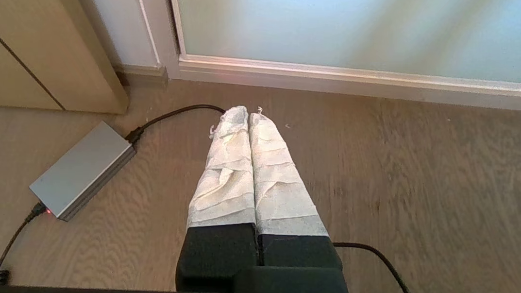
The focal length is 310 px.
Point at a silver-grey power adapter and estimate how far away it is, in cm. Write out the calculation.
Pixel: (71, 182)
Opposite edges: (46, 205), (121, 136)
Span in pixels = √((121 − 46)² + (205 − 136)²) = 102 px
Real span ≈ 21.7 cm
Depth = focal length × real span / span in pixels = 310 × 21.7 / 102 = 66.0 cm
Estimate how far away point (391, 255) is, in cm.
67.3
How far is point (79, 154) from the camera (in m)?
0.720
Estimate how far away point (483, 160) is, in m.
0.762
